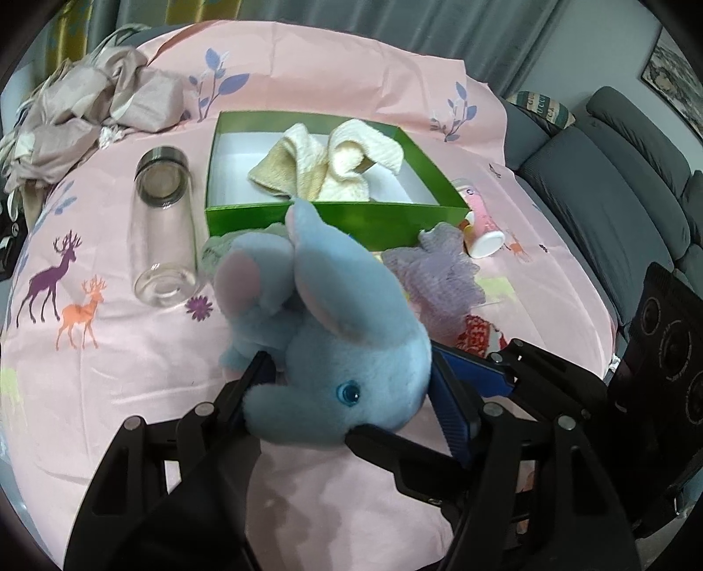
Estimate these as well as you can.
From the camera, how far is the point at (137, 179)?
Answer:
around 19.4 cm
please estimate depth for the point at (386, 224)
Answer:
around 25.4 cm
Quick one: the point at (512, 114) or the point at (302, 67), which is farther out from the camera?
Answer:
the point at (512, 114)
